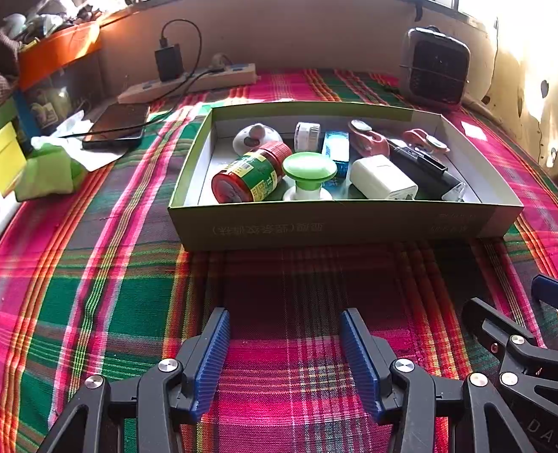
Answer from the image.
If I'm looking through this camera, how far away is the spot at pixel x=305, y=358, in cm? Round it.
11 cm
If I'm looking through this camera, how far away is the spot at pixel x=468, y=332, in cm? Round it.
11 cm
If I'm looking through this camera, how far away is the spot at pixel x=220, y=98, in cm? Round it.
35 cm
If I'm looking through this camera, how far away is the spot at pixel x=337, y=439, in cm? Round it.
8 cm
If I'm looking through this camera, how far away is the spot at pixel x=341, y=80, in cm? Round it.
42 cm
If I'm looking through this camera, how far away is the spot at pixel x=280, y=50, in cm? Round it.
46 cm
